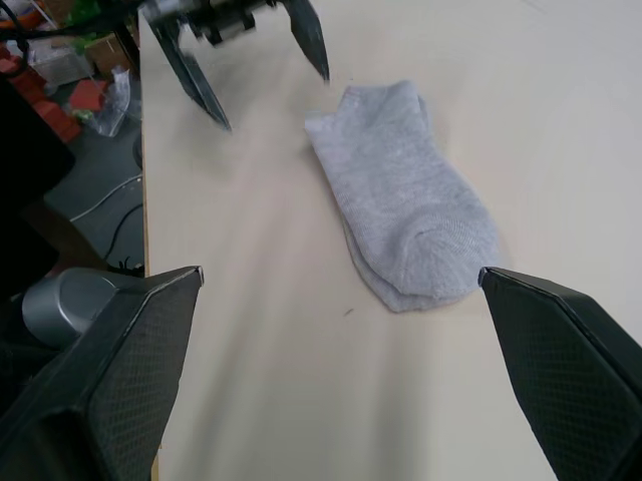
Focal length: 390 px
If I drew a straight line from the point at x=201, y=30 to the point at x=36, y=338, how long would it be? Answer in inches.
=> It comes to 11.6 in.
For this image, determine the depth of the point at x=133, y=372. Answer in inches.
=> Approximately 2.5 in.
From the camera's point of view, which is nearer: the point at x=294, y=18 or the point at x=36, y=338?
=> It looks like the point at x=294, y=18 is nearer.
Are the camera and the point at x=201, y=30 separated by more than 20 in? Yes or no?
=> no
